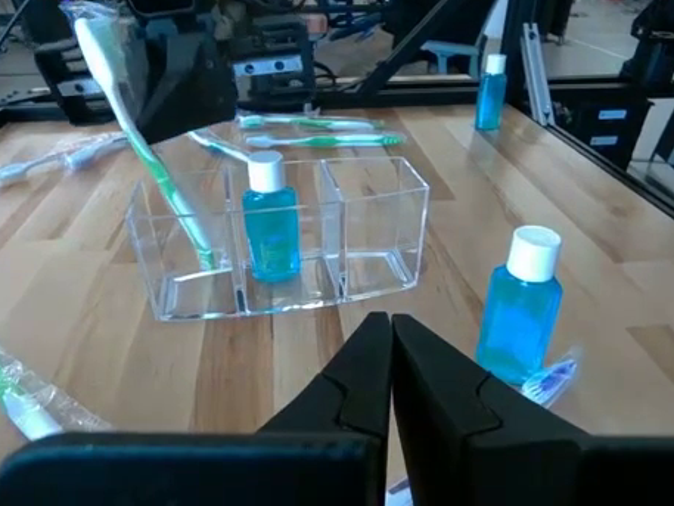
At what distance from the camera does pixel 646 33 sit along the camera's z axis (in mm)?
791

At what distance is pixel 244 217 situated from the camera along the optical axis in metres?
0.33

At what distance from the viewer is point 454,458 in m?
0.06

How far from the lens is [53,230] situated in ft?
1.51

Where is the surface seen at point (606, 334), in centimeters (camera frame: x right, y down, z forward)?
(20.2, 6.1, 35.2)

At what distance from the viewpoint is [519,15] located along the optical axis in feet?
2.52

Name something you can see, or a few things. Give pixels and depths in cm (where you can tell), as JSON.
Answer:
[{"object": "small blue bottle", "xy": [267, 219], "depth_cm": 33.3}, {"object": "green-accented toothbrush", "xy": [149, 152]}]

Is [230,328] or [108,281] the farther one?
[108,281]

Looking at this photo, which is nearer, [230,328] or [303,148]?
[230,328]

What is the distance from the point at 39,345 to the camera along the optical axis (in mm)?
328

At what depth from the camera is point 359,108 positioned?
0.81 metres

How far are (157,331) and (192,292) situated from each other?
4.7cm

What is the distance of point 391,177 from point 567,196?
0.660 ft

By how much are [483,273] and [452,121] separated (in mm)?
446

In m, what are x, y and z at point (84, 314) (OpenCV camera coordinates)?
(-0.187, 0.046, 0.356)

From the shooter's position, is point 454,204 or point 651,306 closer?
point 651,306

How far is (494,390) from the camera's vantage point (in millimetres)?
69

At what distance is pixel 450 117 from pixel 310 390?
2.610ft
